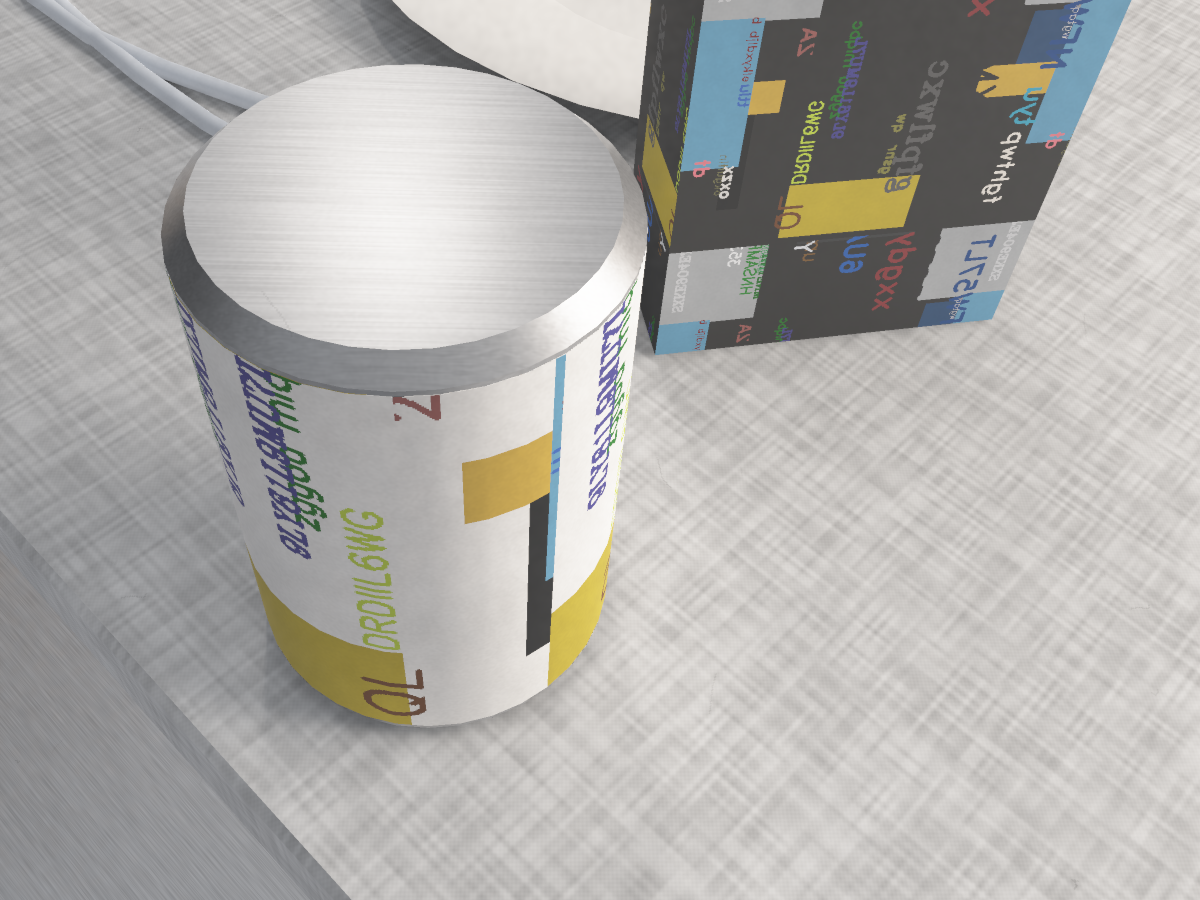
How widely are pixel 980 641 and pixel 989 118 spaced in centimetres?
11.8

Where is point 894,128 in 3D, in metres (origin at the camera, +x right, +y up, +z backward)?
(0.066, 0.072, -0.274)

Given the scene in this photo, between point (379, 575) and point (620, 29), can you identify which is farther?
point (620, 29)

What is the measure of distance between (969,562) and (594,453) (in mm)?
121

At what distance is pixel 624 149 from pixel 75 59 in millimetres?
175

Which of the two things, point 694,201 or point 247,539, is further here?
point 694,201

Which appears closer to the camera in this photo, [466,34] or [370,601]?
[370,601]

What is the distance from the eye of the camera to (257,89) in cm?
38.0

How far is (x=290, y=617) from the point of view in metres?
0.230

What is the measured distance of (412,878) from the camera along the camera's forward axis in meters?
0.231

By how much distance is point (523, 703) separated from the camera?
0.822 feet

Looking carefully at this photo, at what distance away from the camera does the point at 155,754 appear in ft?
3.657

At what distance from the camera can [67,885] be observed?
103.8 centimetres

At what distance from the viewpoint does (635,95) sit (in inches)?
14.45

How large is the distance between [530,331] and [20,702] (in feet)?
3.708

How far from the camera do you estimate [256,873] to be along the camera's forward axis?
1.053 metres

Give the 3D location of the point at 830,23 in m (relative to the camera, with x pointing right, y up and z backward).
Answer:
(0.047, 0.087, -0.249)
